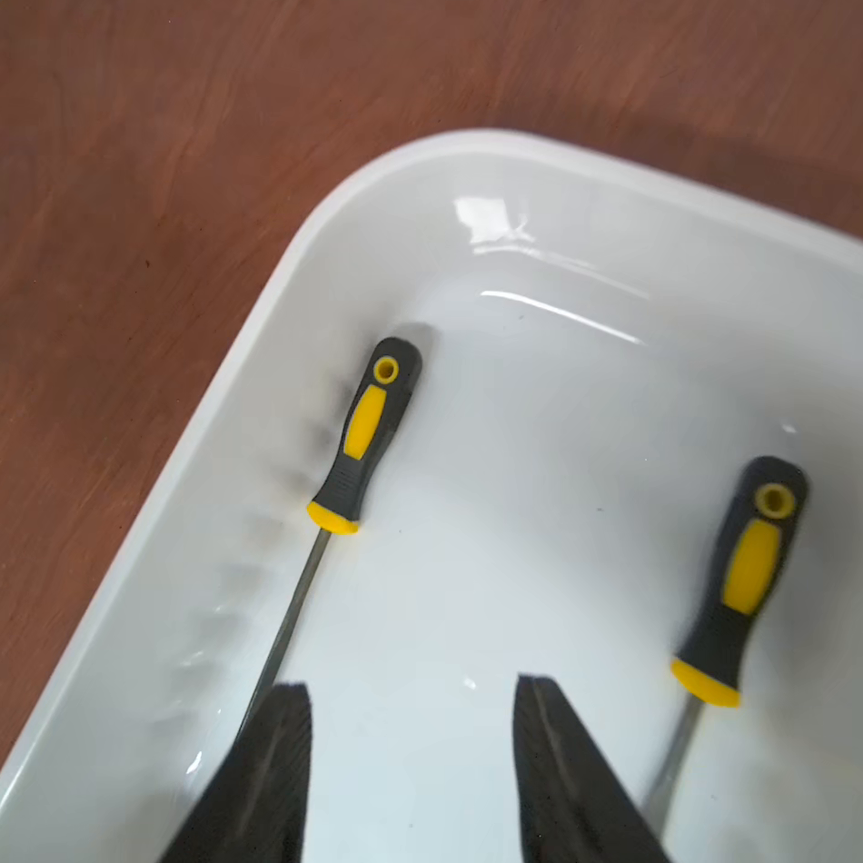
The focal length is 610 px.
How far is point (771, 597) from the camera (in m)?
0.16
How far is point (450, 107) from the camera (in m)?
0.24
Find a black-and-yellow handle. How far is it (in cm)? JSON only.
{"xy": [757, 533], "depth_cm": 15.2}
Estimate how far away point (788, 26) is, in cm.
21.4
